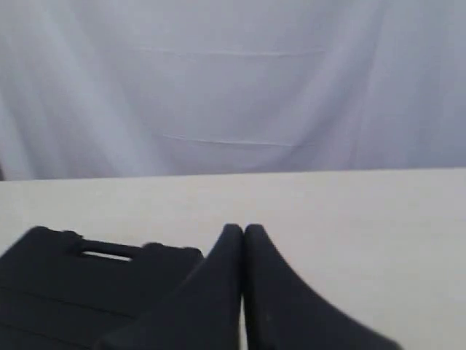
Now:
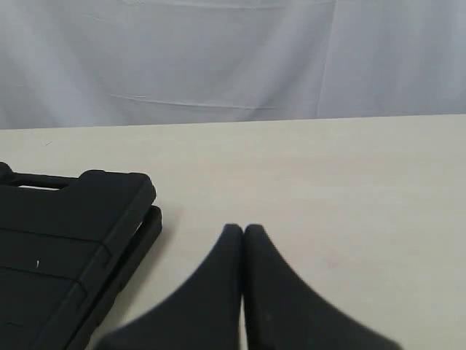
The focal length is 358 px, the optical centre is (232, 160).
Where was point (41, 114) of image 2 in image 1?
[95, 152]
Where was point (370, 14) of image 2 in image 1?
[412, 59]
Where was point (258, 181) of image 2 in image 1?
[301, 248]
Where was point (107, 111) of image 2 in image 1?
[154, 149]
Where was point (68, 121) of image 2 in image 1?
[118, 158]
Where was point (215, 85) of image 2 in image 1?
[256, 125]
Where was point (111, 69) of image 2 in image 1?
[158, 112]
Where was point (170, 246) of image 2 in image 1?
hidden
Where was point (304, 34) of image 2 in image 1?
[344, 78]
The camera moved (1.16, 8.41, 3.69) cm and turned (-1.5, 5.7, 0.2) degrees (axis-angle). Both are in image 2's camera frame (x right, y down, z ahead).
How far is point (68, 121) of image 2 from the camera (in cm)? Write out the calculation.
Same point in image 1: (118, 158)
Lens distortion: small
With the camera's turn undone = (118, 158) rotated by (1.5, -5.7, -0.2) degrees = (77, 149)
Parallax in y = 149 - 121 = 28 px
Pixels from centre = 149 - 160 = -11 px
Depth = (focal length · move down - pixels from centre · move ahead) / parallax = (358 · 8.41 - (-11) · 3.69) / 28 = (3010.78 - (-40.59)) / 28 = 3051.37 / 28 = 109.0 cm
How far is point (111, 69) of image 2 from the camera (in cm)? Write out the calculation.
Same point in image 1: (158, 112)
Lens distortion: small
With the camera's turn undone = (158, 112) rotated by (1.5, -5.7, -0.2) degrees = (119, 101)
Parallax in y = 101 - 69 = 32 px
Pixels from centre = 101 - 160 = -59 px
Depth = (focal length · move down - pixels from centre · move ahead) / parallax = (358 · 8.41 - (-59) · 3.69) / 32 = (3010.78 - (-217.71)) / 32 = 3228.49 / 32 = 100.9 cm
